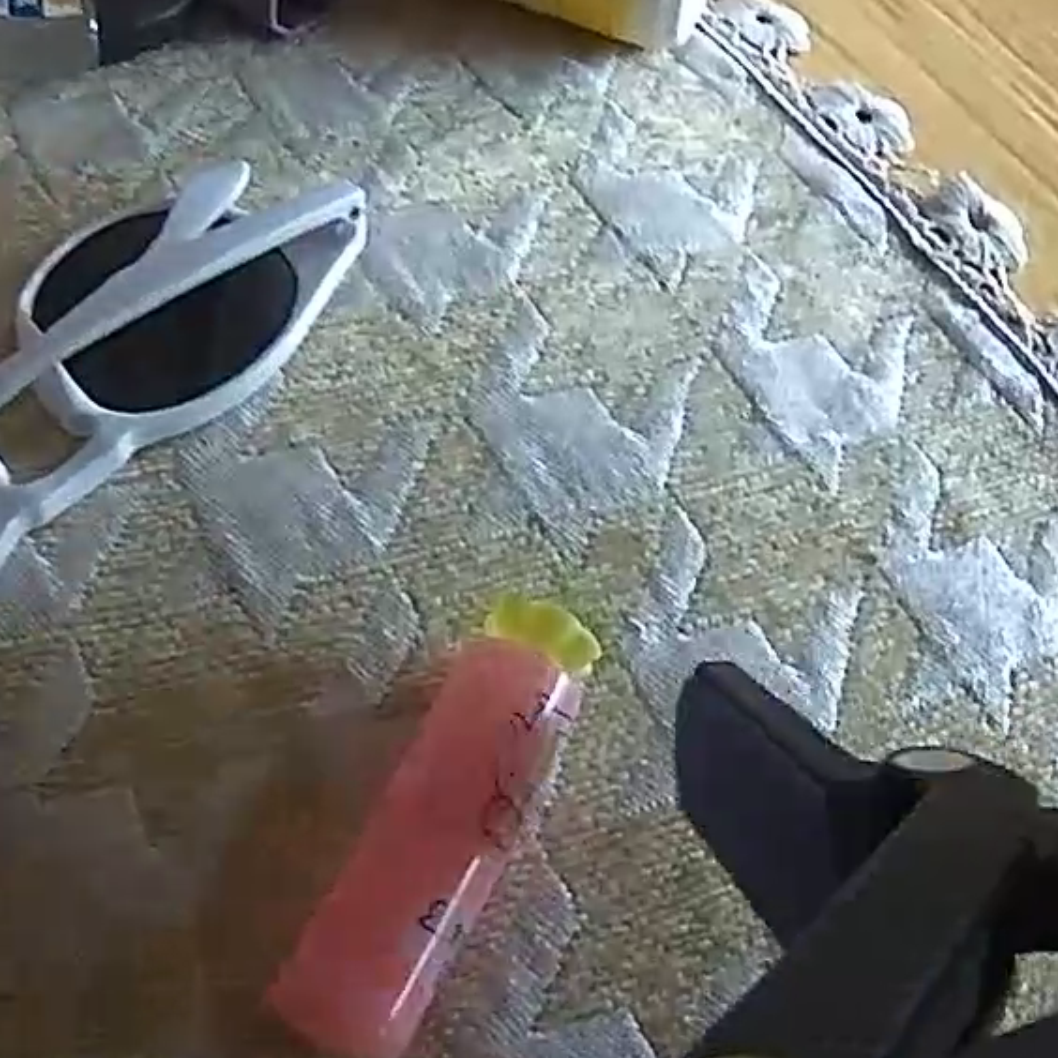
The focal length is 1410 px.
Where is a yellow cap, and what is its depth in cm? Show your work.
Location: (543, 633)
Endpoints: (491, 607), (601, 656)
Size in the image = sqrt((601 - 491)^2 + (656 - 607)^2) = 120 px
Actual size: about 1.5 cm
Depth = focal length * actual size / size in the image = 1410 * 1.5 / 120 = 17.6 cm
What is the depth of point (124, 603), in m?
0.185
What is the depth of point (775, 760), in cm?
11.2
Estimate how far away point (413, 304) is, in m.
0.226
